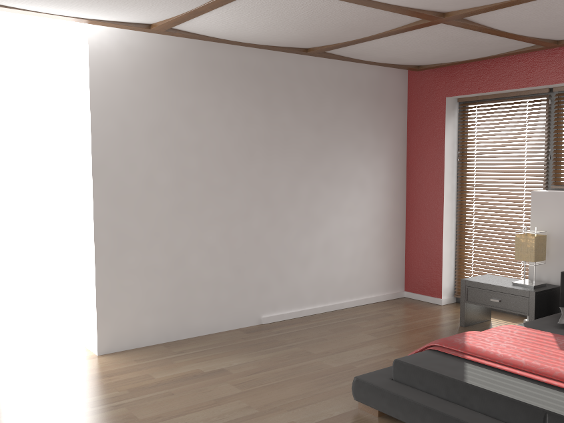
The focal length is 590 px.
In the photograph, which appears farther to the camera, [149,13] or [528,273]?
[528,273]

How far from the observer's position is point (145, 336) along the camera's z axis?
4656 mm

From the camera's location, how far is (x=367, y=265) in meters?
6.09

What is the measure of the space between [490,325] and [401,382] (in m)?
2.24

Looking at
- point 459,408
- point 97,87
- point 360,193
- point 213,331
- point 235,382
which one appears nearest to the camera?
point 459,408

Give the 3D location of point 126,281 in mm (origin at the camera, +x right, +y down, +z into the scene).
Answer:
(-1194, 536, 4538)

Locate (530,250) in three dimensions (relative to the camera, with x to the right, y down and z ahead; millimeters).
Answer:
(2027, 318, 4815)

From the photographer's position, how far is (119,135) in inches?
175

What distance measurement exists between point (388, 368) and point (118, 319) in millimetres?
2119

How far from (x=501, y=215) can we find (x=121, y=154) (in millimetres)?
3553

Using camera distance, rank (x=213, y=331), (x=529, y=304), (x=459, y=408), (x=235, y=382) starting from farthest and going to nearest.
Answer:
(x=213, y=331) → (x=529, y=304) → (x=235, y=382) → (x=459, y=408)

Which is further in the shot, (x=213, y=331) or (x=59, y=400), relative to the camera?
(x=213, y=331)

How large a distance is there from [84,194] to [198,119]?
1.08m

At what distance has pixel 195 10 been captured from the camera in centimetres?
363

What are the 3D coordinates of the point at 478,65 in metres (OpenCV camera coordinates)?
(1.85, -1.38, 5.60)

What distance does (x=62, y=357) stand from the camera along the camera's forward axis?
4.40 m

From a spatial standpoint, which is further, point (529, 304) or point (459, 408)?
point (529, 304)

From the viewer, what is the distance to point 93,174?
4340 millimetres

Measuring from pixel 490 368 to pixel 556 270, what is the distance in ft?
7.03

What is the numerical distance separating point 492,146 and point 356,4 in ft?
9.06

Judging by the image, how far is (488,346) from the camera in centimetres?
342

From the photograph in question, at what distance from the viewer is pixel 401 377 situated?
10.9ft

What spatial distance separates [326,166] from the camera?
5.68 m
